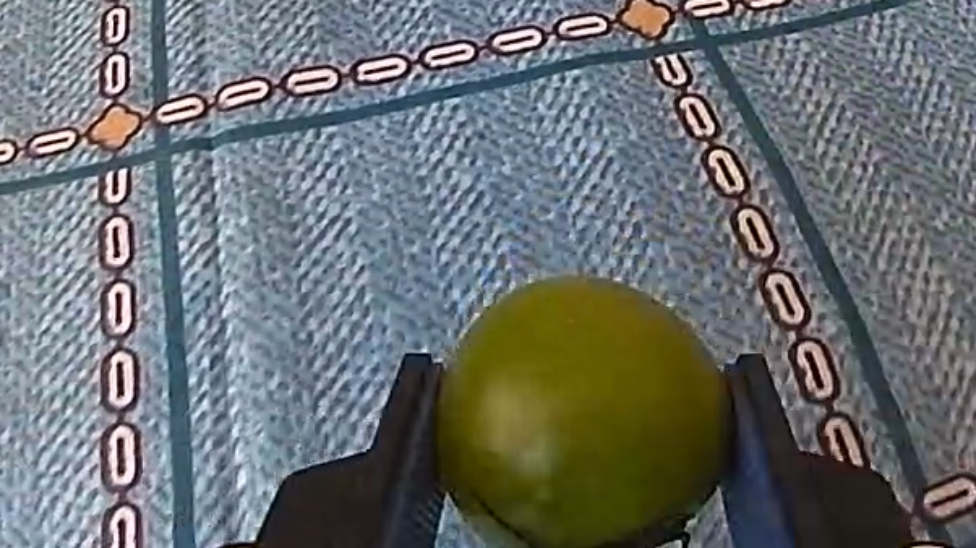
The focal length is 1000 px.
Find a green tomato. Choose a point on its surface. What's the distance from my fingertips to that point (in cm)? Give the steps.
Where the fingertips would meet: pixel (572, 397), depth ≈ 13.1 cm
Green tomato: pixel (582, 409), depth ≈ 10.1 cm
Ahead = object depth − fingertip depth = 10.1 − 13.1 = -3.0 cm
Right of the fingertips ≈ 0.1 cm
Down from the fingertips ≈ -0.6 cm
Straight-line distance = √(ahead² + right² + down²) = √((-3.0)² + 0.1² + (-0.6)²) = 3.1 cm
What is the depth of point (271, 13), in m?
0.23
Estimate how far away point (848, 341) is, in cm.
17.8
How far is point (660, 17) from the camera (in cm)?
23.5
